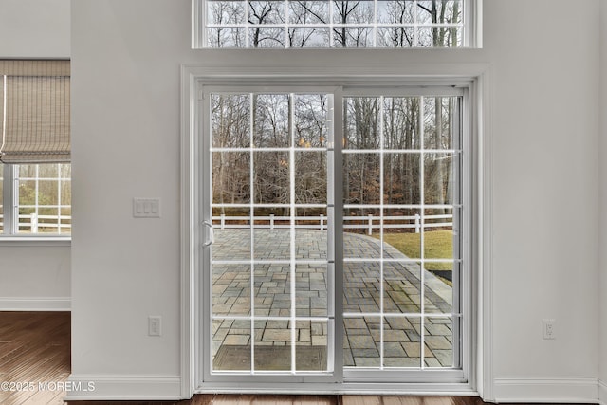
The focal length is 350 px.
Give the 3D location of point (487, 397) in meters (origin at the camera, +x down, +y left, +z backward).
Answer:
(1.13, -1.07, -2.04)

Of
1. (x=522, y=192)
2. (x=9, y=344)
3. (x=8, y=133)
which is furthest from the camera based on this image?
(x=8, y=133)

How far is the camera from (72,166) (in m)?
2.07

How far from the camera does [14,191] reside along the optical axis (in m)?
3.52

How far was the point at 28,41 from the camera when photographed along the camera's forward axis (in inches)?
131

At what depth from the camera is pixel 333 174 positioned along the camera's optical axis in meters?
2.17

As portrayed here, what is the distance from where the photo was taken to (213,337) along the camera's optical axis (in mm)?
2205

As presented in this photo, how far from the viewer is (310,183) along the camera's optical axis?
218 centimetres

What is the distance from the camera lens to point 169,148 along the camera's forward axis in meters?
2.07

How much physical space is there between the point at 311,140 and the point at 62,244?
2833 millimetres

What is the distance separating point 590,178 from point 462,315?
108cm

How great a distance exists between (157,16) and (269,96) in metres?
0.78

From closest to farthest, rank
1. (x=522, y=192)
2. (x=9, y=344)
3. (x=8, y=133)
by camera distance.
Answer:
(x=522, y=192) → (x=9, y=344) → (x=8, y=133)

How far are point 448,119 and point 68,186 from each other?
351cm

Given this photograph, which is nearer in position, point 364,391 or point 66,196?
point 364,391

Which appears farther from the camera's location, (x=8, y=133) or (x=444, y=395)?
(x=8, y=133)

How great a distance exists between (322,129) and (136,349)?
1.72 m

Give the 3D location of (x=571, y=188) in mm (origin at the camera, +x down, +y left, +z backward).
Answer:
(-82, -1551, -2047)

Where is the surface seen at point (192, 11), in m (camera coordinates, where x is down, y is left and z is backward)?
(-1.12, 0.65, -2.07)

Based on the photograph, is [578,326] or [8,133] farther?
[8,133]

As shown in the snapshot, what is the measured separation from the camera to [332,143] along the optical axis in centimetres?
216

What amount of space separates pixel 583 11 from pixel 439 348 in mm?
2149

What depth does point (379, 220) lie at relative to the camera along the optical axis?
219 centimetres
